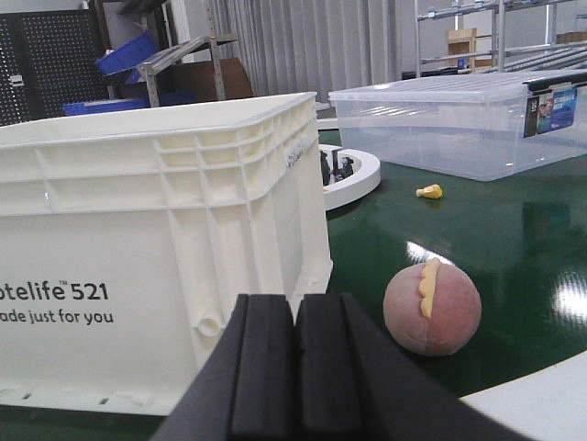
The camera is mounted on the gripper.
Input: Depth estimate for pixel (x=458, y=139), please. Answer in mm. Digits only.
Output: 907
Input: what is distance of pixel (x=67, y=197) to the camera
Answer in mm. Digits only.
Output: 325
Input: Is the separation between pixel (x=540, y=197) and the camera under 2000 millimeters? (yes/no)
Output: yes
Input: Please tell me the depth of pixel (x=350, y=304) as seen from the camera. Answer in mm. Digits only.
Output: 108
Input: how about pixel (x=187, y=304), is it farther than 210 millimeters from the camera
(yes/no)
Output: yes
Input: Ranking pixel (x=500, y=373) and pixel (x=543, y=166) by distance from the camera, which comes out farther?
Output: pixel (x=543, y=166)
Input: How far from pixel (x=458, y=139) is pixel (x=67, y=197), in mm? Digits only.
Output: 772
